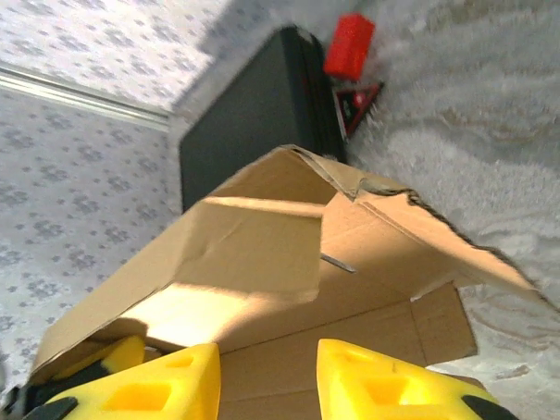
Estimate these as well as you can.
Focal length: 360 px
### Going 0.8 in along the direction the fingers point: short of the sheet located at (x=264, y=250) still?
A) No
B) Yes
B

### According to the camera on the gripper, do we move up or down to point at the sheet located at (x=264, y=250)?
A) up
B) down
A

